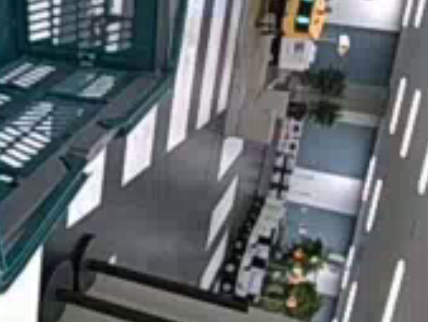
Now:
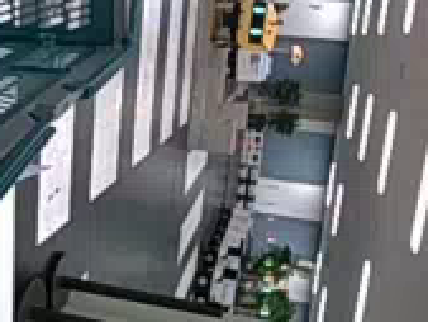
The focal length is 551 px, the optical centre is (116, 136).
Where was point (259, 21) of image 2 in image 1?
[307, 9]
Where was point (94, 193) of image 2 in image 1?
[127, 178]
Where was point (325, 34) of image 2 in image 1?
[375, 24]
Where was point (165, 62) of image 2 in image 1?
[207, 47]
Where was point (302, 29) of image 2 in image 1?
[351, 17]
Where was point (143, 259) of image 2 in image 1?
[171, 244]
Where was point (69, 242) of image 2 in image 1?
[99, 223]
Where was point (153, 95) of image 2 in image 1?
[192, 80]
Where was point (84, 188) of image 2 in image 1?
[117, 174]
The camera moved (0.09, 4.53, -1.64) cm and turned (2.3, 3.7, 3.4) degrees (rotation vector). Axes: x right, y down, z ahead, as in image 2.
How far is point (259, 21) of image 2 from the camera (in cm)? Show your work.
In image 1: (307, 9)
Lens distortion: small
Corrected for the turn = (307, 9) rotated by (-2.3, -3.7, -3.4) degrees = (260, 25)
Parallax in y = 25 - 21 = 4 px, too small to triangulate
Depth by eye ≈ 667.2 cm
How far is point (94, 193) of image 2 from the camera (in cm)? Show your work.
In image 1: (127, 178)
Lens distortion: small
Corrected for the turn = (127, 178) rotated by (-2.3, -3.7, -3.4) degrees = (95, 201)
Parallax in y = 201 - 193 = 8 px, too small to triangulate
Depth by eye ≈ 340.2 cm
